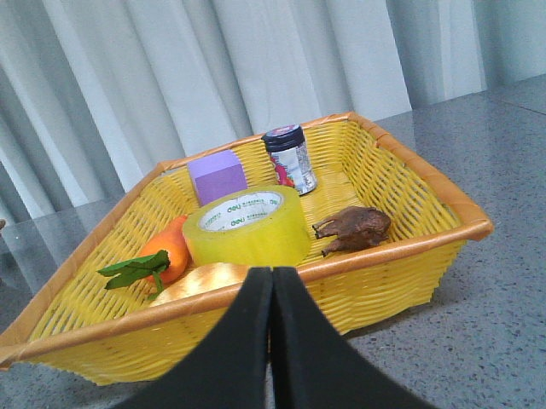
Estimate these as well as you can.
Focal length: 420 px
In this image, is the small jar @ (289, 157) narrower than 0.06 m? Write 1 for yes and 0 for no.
1

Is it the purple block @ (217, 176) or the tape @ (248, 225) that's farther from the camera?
the purple block

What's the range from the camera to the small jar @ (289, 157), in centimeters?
around 47.7 cm

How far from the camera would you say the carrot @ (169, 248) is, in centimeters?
around 37.9 cm

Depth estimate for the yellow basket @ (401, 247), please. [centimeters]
around 21.5 cm

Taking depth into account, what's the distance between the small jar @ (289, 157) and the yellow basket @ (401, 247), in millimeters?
around 275 mm

